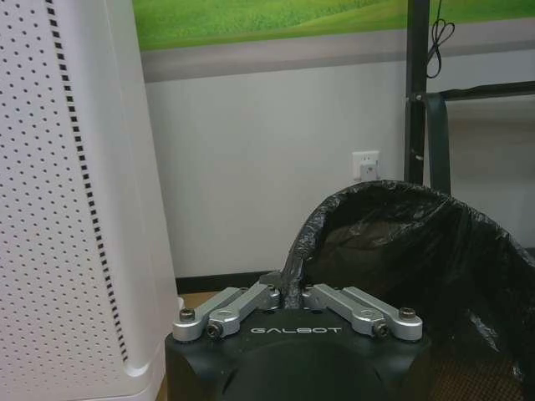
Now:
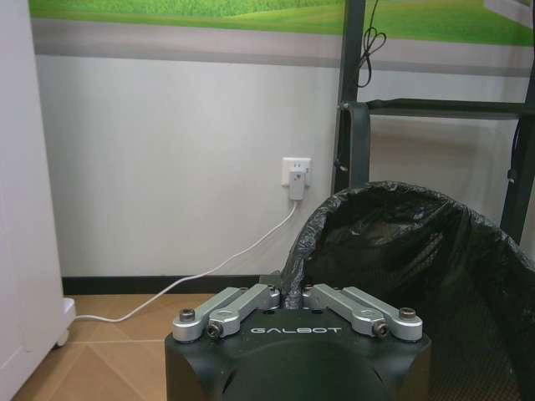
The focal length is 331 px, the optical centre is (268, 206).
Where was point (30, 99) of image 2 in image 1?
[146, 126]
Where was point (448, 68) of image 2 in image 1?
[516, 45]
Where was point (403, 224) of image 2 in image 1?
moved
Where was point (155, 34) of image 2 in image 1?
[228, 52]
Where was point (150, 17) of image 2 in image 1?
[222, 36]
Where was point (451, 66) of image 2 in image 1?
[519, 42]
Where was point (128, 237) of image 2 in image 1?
[215, 239]
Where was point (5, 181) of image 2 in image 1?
[141, 199]
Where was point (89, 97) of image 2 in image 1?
[173, 116]
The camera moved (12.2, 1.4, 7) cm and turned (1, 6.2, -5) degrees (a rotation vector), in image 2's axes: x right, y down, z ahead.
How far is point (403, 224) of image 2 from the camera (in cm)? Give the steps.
Match in image 1: it moved, so can't triangulate
Estimated depth ≈ 26.2 cm
